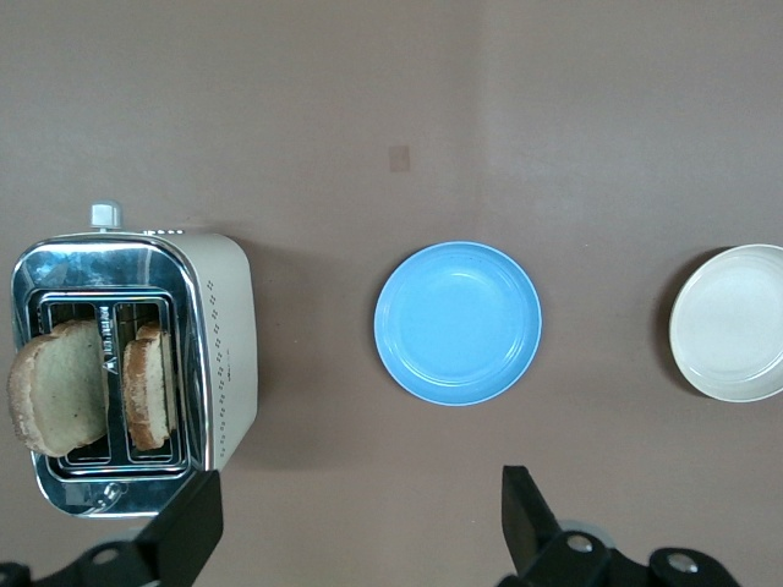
(1) Would the blue plate make it through a 0.08 meters-wide passage?
Solution: nope
(2) In terms of distance to the camera, which is greater: the toaster or the blue plate?
Solution: the blue plate
(3) Please give distance of the blue plate at column 458, row 312 from the toaster at column 118, row 278. A rough figure will do.
Solution: 0.36 meters
